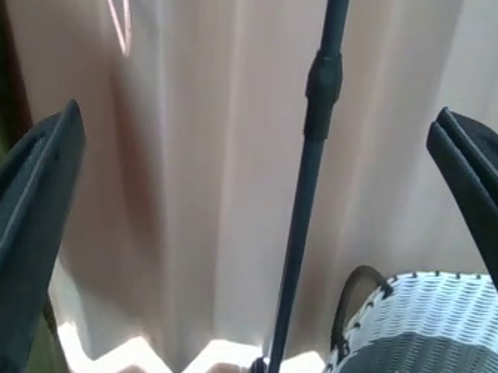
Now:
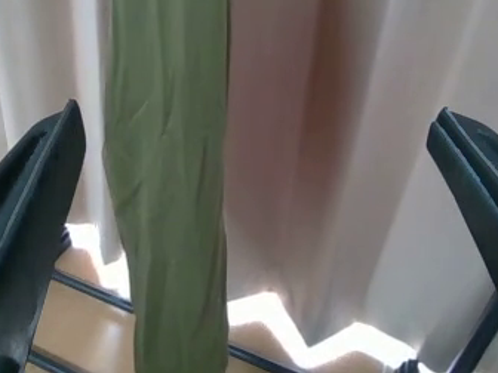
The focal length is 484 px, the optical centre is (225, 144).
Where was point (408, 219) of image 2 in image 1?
[227, 255]
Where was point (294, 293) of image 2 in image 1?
[154, 334]
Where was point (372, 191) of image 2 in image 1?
[194, 240]
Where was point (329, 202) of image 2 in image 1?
[162, 257]
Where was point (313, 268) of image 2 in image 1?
[165, 309]
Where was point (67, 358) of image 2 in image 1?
out of view
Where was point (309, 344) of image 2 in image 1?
out of view
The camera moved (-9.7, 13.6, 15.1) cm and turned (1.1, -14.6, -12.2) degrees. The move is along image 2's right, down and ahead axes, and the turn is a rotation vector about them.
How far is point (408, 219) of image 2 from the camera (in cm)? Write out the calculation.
Same point in image 1: (227, 255)
Lens distortion: small
Without the rotation = (227, 255) rotated by (-1.1, 14.6, 12.2) degrees = (327, 279)
Disparity in x = 327 - 408 = -81 px
Pixels from centre = 327 - 225 = 102 px
Depth = (focal length * move right - pixels from centre * move ahead) / disparity = (484 * (-9.7) - 102 * 15.1) / (-81) = (-4694.8 - 1540.2) / (-81) = -6235 / (-81) = 77.0 cm
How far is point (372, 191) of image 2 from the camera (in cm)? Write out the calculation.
Same point in image 1: (194, 240)
Lens distortion: small
Without the rotation = (194, 240) rotated by (-1.1, 14.6, 12.2) degrees = (297, 255)
Disparity in x = 297 - 372 = -75 px
Pixels from centre = 297 - 225 = 72 px
Depth = (focal length * move right - pixels from centre * move ahead) / disparity = (484 * (-9.7) - 72 * 15.1) / (-75) = (-4694.8 - 1087.2) / (-75) = -5782 / (-75) = 77.1 cm
